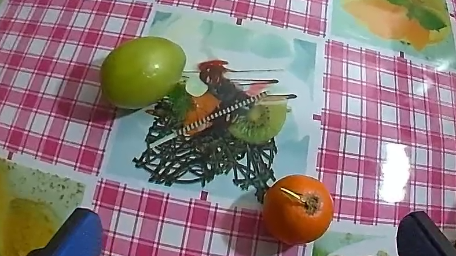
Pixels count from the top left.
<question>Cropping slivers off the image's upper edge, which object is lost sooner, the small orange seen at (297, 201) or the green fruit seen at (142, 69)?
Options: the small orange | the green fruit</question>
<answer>the green fruit</answer>
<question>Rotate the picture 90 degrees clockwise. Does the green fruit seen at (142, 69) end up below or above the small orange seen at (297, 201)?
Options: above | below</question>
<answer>above</answer>
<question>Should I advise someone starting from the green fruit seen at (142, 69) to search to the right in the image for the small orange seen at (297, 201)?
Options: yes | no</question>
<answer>yes</answer>
